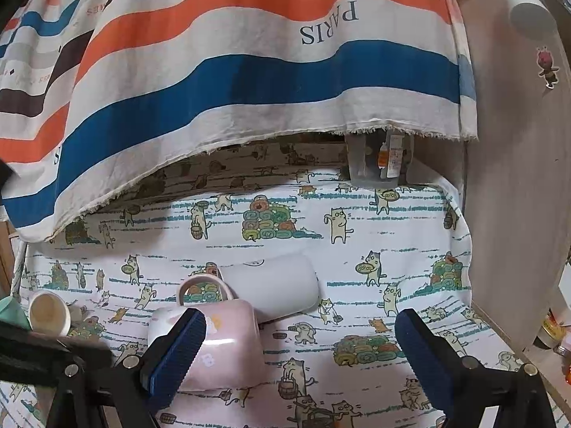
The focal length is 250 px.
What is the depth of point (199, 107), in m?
0.231
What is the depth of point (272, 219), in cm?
33.2
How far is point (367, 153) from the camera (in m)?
0.303
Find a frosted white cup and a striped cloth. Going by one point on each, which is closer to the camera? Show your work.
Frosted white cup: pixel (280, 286), depth ≈ 27.5 cm
Striped cloth: pixel (171, 65), depth ≈ 22.4 cm
Comparison: 22.4 < 27.5
Closer: striped cloth
